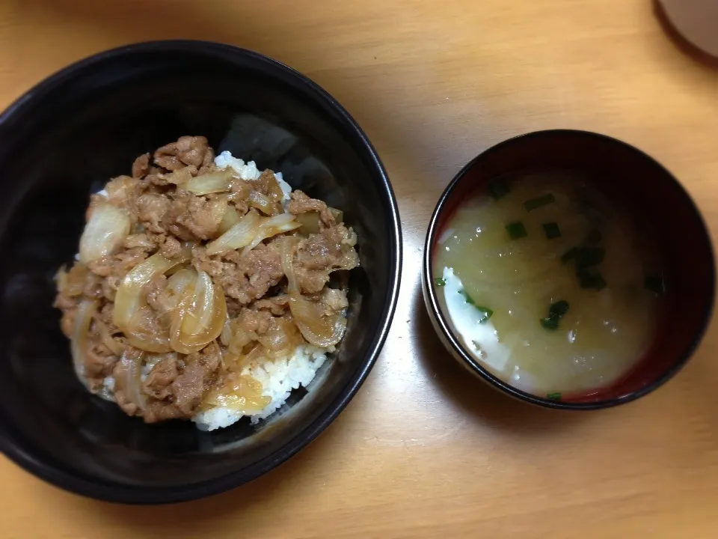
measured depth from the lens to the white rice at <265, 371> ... 0.307 metres
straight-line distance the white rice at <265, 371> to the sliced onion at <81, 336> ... 0.078 metres
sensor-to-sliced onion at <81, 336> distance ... 0.311 metres
